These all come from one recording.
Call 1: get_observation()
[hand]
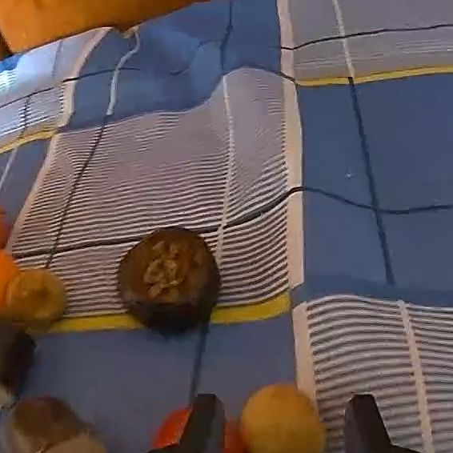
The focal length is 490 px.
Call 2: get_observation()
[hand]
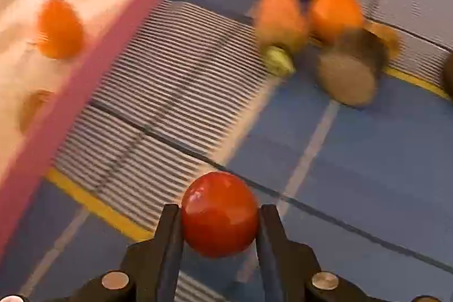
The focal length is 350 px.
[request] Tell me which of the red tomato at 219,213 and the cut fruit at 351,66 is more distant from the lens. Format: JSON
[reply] {"estimate": "cut fruit"}
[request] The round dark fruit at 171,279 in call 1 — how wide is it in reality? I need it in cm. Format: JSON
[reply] {"estimate_cm": 4.0}
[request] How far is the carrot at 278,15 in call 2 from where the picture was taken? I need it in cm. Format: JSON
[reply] {"estimate_cm": 19.4}
